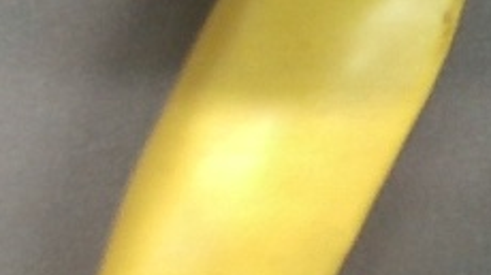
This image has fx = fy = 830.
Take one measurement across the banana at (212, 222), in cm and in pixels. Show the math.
Real size: about 3.6 cm
Endpoints: (127, 193), (341, 266)
Size in pixels = sqrt((341 - 127)^2 + (266 - 193)^2) = 226 px
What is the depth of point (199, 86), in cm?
12.5
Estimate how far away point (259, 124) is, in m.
0.121
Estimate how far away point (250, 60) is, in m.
0.120
